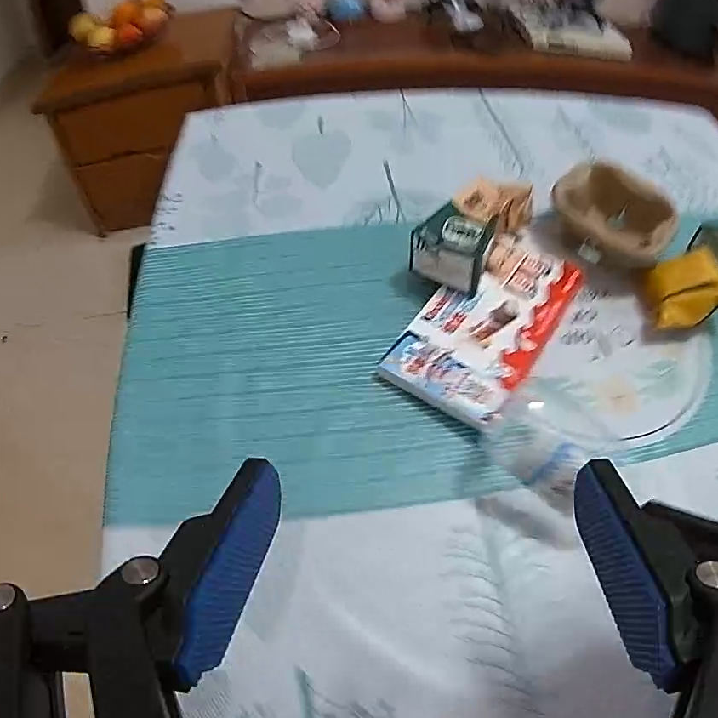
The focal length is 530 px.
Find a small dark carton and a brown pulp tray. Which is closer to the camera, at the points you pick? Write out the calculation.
Small dark carton: pixel (453, 247), depth ≈ 34.8 cm
Brown pulp tray: pixel (613, 213), depth ≈ 43.3 cm
Compare the depths: 34.8 < 43.3
Closer: small dark carton
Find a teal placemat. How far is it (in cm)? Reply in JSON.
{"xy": [252, 372], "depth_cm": 33.5}
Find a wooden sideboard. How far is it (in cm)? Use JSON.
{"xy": [508, 56], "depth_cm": 124.0}
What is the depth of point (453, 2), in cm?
125.1
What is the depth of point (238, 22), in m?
1.23
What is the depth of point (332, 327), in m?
0.36
